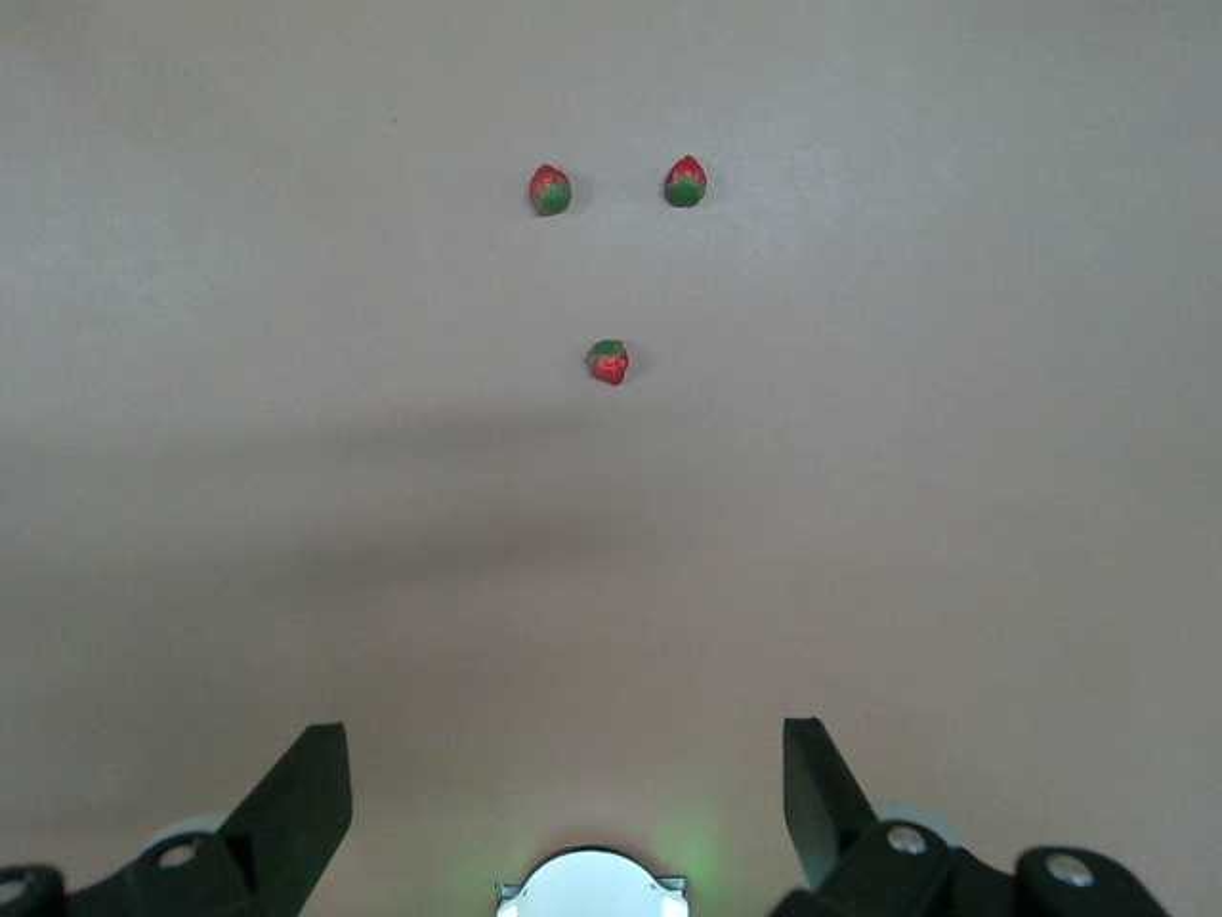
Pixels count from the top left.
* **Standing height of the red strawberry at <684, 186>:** 1 inch
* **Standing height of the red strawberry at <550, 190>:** 1 inch
